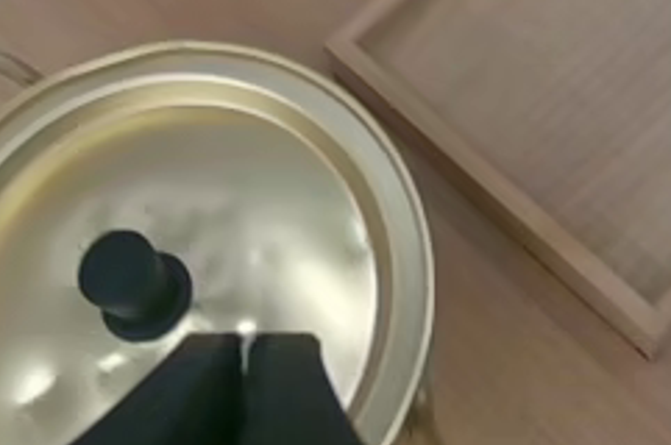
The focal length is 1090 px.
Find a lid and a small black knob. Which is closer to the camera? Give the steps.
Lid: at (162, 193), depth: about 33.1 cm
Small black knob: at (132, 282), depth: about 29.1 cm
Compare the depths: 29.1 < 33.1
Closer to the camera: small black knob
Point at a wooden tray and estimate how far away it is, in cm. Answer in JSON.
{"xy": [658, 31], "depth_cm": 39.8}
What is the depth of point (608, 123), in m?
0.385
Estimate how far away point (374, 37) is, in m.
0.410
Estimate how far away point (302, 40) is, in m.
0.434
